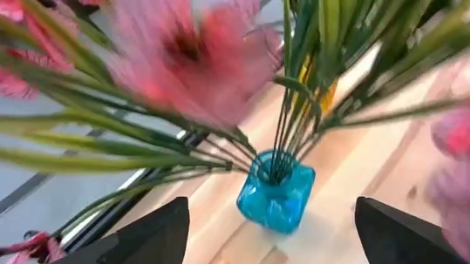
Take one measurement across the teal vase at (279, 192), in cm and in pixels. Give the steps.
Actual span ≈ 6.4 cm
Opposite edges: (247, 179), (306, 203)
Span in the image = √((306 - 247)² + (203 - 179)²) = 64 px
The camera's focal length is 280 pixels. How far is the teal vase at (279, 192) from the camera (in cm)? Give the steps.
Depth = focal length · actual span / span in the image = 280 · 6.4 / 64 = 28.0 cm
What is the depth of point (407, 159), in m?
0.38
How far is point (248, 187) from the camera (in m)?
0.28
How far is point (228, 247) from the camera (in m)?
0.35
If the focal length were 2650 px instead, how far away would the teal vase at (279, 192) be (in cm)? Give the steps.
Depth = focal length · actual span / span in the image = 2650 · 6.4 / 64 = 265.0 cm
